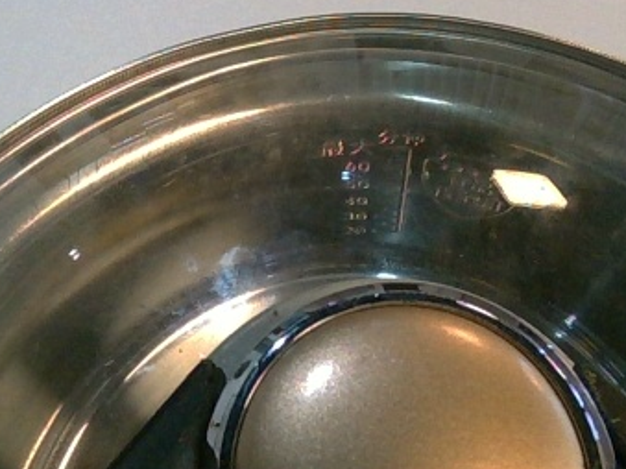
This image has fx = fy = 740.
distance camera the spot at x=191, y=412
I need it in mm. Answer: 81
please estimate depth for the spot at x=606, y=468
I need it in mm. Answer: 77
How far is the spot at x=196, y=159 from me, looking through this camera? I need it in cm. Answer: 18.0
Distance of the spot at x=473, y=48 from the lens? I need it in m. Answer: 0.184
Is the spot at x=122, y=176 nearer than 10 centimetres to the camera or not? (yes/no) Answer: no
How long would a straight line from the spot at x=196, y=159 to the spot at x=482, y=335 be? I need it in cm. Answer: 11.0
